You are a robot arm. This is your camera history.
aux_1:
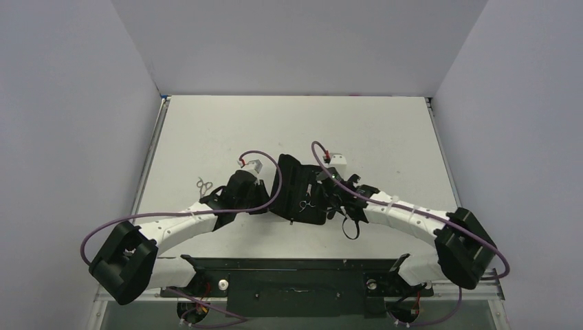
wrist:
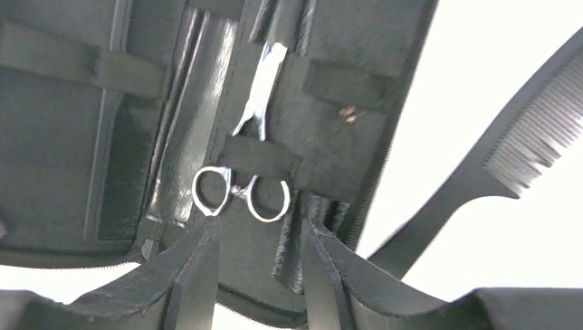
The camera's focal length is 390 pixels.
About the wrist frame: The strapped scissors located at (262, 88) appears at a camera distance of 8.3 in.
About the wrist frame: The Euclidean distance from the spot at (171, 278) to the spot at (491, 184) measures 6.7 in.
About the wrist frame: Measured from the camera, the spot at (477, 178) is 7.8 in away.
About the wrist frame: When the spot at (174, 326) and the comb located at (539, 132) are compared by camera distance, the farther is the comb located at (539, 132).
